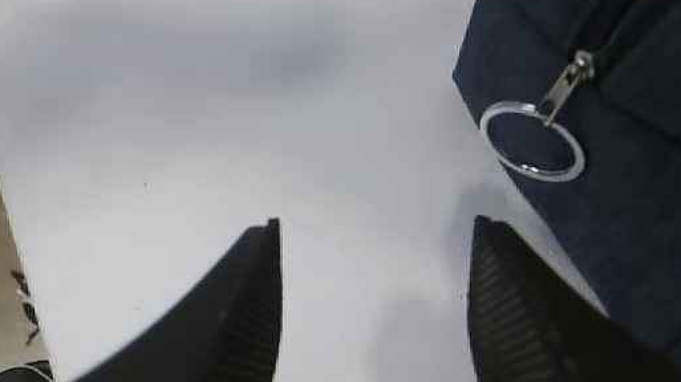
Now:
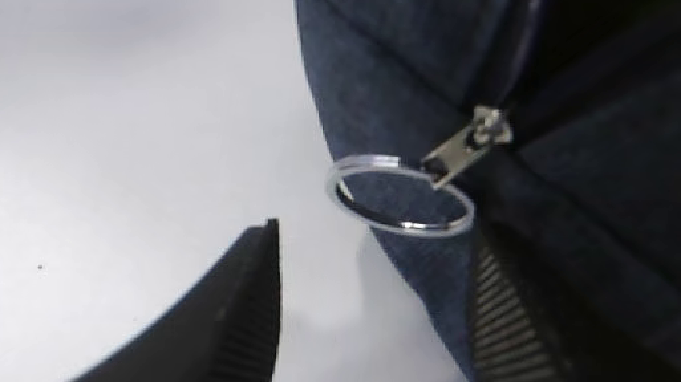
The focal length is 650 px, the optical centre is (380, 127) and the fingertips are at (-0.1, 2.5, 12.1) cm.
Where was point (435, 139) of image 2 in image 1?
[549, 83]
